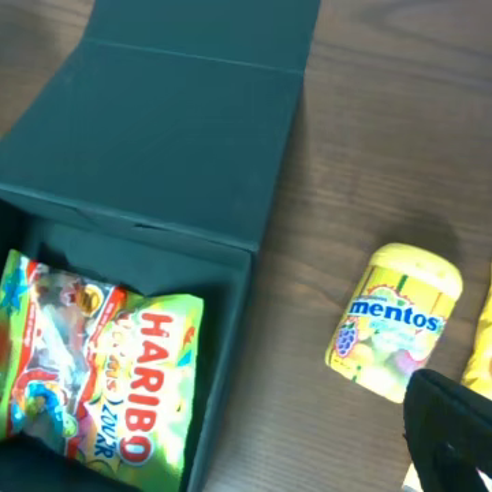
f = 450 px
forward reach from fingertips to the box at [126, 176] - 21.9 centimetres.
